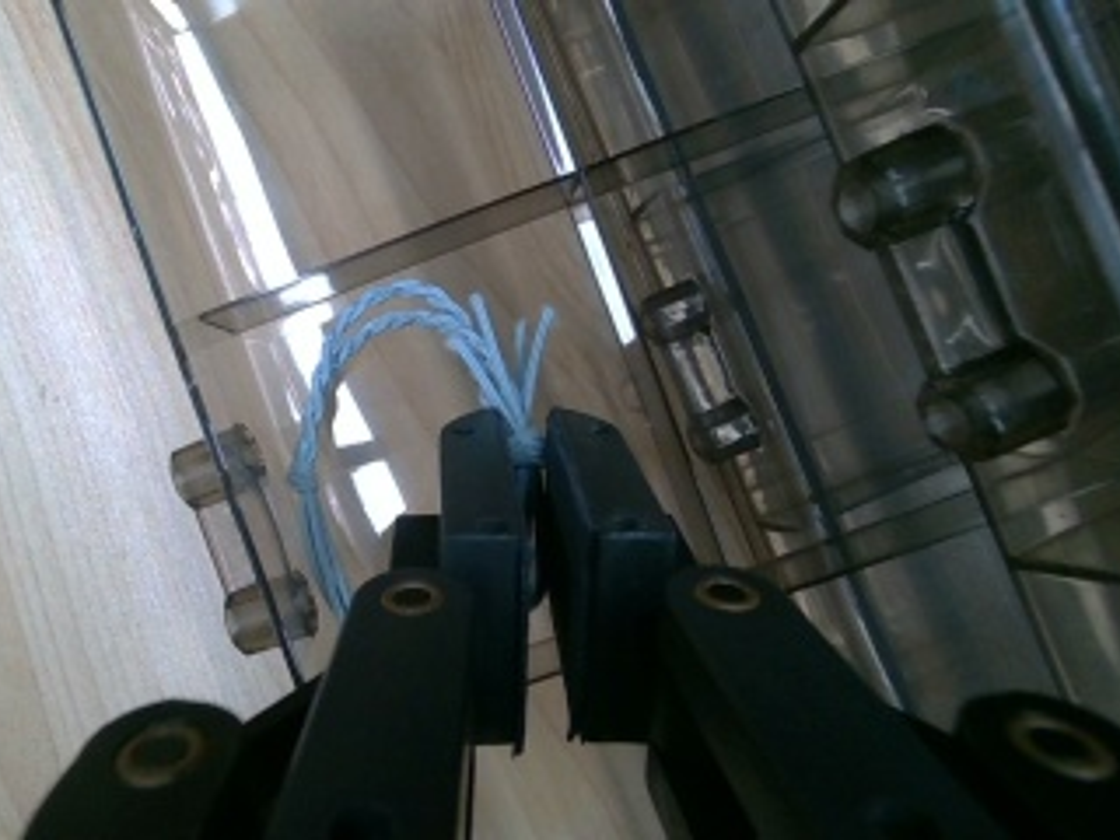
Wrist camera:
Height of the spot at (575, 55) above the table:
0 in
